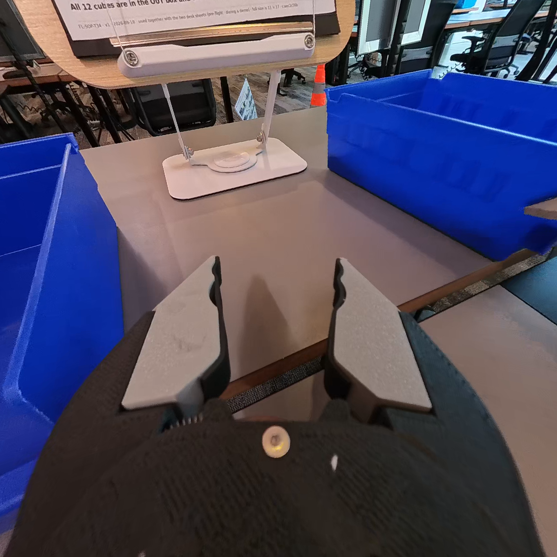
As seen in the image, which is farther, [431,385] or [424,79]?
[424,79]

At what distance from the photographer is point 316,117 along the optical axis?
1.850 ft

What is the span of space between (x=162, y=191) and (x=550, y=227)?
438 mm

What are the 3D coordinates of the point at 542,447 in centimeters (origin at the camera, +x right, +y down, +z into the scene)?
(15.7, 10.0, 13.9)

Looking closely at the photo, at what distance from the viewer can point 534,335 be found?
0.184 meters

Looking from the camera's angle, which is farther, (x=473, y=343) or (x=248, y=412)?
(x=473, y=343)

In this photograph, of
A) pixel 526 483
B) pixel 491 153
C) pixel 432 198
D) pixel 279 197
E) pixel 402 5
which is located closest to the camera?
pixel 526 483

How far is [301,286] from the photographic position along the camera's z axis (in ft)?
0.746

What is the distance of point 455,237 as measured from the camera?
0.249m

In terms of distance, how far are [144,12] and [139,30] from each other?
0.016m

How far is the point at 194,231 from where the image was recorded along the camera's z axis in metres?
0.291

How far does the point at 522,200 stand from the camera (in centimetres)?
17.9

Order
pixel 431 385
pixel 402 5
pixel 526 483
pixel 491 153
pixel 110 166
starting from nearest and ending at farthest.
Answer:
pixel 431 385 < pixel 526 483 < pixel 491 153 < pixel 110 166 < pixel 402 5

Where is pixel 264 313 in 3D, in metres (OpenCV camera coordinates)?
(-0.013, 0.031, 0.208)

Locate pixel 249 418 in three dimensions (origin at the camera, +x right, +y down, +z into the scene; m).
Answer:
(-0.019, 0.094, 0.156)

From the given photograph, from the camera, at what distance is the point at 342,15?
0.921ft

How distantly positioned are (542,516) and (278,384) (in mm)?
154

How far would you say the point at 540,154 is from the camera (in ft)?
0.534

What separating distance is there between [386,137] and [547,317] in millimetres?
225

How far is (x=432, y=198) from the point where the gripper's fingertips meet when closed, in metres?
0.191

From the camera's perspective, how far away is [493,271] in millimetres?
232

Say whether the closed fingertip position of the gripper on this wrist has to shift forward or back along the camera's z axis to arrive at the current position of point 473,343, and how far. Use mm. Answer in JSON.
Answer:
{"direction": "forward", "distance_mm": 30}

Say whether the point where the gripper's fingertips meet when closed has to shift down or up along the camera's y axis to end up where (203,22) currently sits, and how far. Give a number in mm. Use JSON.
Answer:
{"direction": "up", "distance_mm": 250}

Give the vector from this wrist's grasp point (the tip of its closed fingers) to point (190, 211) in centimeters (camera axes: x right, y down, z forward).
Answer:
(-12.0, -7.6, 16.6)

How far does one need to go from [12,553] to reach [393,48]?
0.973 m

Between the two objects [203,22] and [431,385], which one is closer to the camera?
[431,385]

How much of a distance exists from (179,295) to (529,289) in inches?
11.55
